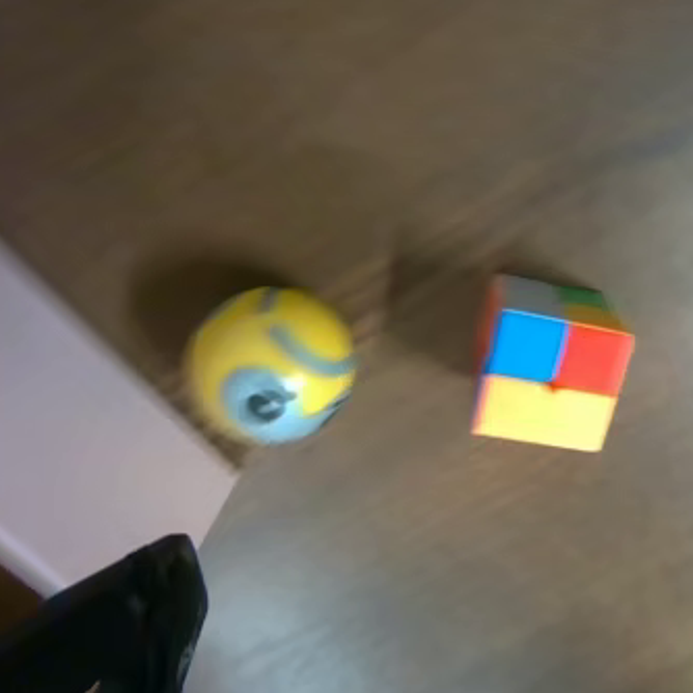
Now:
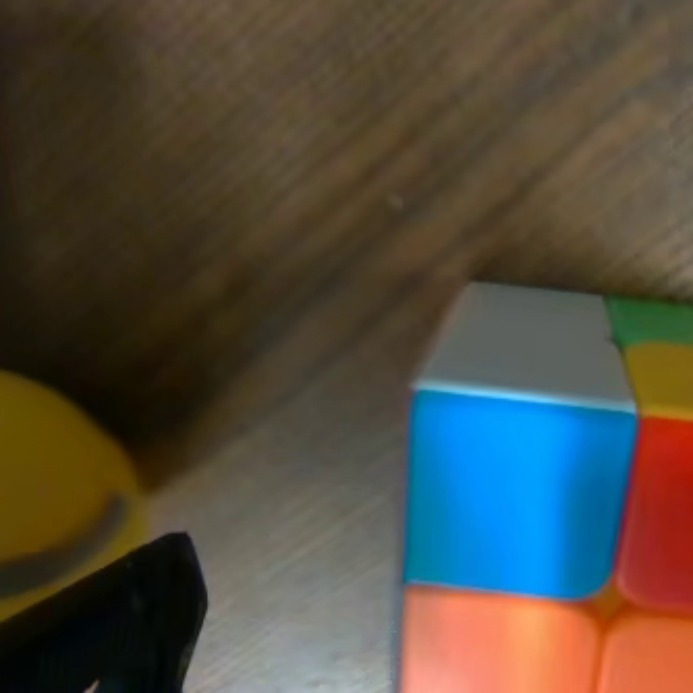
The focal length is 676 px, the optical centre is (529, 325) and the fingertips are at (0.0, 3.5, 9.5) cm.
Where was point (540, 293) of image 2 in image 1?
[527, 280]
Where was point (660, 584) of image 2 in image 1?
[570, 378]
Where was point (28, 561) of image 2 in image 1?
[332, 364]
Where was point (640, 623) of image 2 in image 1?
[564, 391]
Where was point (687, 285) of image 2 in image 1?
[585, 282]
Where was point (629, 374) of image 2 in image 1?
[565, 311]
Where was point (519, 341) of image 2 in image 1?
[526, 298]
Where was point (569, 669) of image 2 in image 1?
[541, 406]
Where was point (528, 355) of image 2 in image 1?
[531, 304]
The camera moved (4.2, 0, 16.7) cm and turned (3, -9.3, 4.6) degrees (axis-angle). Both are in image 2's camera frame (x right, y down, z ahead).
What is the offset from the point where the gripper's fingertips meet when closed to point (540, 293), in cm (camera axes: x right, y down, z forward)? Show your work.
Match in image 1: (527, 280)
Lens distortion: small
With the camera's turn undone = (527, 280) rotated by (-3, 9.3, -4.6) degrees = (635, 311)
Shift in x = 635 − 540 = 95 px
Pixels from centre = 635 − 529 = 106 px
Depth = (focal length × move right − pixels from centre × move ahead) / shift = (676 × 4.2 − 106 × 16.7) / 95 = (2839.2 − 1770.2) / 95 = 1069 / 95 = 11.3 cm
Right of the camera = (x − centre x) × depth / focal length = (540 − 529) × 11.3 / 676 = 0.2 cm
Down from the camera = (y − centre y) × depth / focal length = (293 − 325) × 11.3 / 676 = -0.5 cm
Offset = (right, down, depth) − fingertips = (0.2, -0.5, 11.3) − (0.0, 3.5, 9.5) = (0.2, -4.0, 1.8) cm
Would the fingertips close on that exact spot? no
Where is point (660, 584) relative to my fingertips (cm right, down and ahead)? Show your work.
Match in image 1: (570, 378)
Lens distortion: small
With the camera's turn undone = (570, 378) rotated by (-3, 9.3, -4.6) degrees = (688, 407)
Shift in y = 407 − 584 = -177 px
Pixels from centre = 407 − 325 = 82 px
Depth = (focal length × move down − pixels from centre × move ahead) / shift = (676 × 0 − 82 × 16.7) / (-177) = (0 − 1369.4) / (-177) = -1369.4 / (-177) = 7.7 cm
Right of the camera = (x − centre x) × depth / focal length = (660 − 529) × 7.7 / 676 = 1.5 cm
Down from the camera = (y − centre y) × depth / focal length = (584 − 325) × 7.7 / 676 = 3.0 cm
Offset = (right, down, depth) − fingertips = (1.5, 3.0, 7.7) − (0.0, 3.5, 9.5) = (1.5, -0.5, -1.8) cm
Would the fingertips close on that exact spot? maybe
